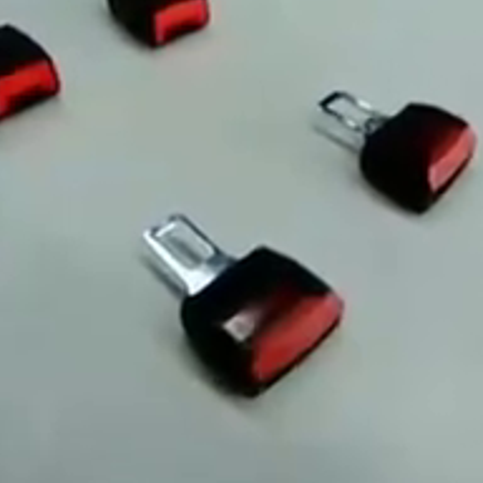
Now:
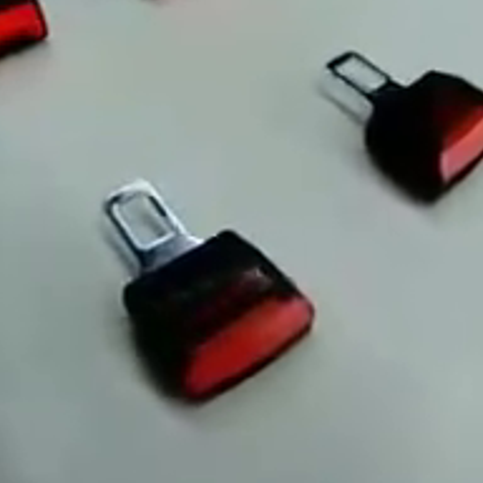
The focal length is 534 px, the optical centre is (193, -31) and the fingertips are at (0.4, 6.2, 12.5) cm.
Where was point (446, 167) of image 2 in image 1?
[433, 182]
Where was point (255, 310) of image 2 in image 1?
[296, 309]
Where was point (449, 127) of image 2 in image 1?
[432, 148]
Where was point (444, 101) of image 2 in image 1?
[426, 127]
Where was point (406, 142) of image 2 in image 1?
[395, 164]
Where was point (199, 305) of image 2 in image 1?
[249, 310]
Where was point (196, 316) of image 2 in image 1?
[248, 319]
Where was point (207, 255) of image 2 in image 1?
[249, 268]
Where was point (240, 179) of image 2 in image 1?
[256, 206]
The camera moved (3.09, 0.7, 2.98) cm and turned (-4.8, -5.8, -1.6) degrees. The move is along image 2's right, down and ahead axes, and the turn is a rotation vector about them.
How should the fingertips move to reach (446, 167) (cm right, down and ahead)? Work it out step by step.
Match in image 1: (433, 182)
Lens distortion: noticeable, but triangulation still works here
Corrected for the turn = (433, 182) rotated by (4.8, 5.8, 1.6) degrees = (487, 149)
Disparity in x = 487 - 446 = 41 px
Pixels from centre = 487 - 193 = 294 px
Depth = (focal length × move right - pixels from centre × move ahead) / disparity = (534 × 3.09 - 294 × 2.98) / 41 = (1650.06 - 876.12) / 41 = 773.94 / 41 = 18.9 cm
Right of the camera ≈ 10.3 cm
Down from the camera ≈ 8.0 cm
From the fingertips = (right, down, depth) - fingertips = (10.3, 8.0, 18.9) - (0.4, 6.2, 12.5) = (9.9, 1.8, 6.4) cm
Would closing now pinch that exact spot? no
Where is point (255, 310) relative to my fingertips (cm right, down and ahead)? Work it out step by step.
Match in image 1: (296, 309)
Lens distortion: too large to triangulate
Depth ≈ 13.3 cm
Right of the camera ≈ 1.8 cm
Down from the camera ≈ 10.0 cm
From the fingertips = (right, down, depth) - fingertips = (1.8, 10.0, 13.3) - (0.4, 6.2, 12.5) = (1.4, 3.8, 0.8) cm
Would closing now pinch that exact spot? no
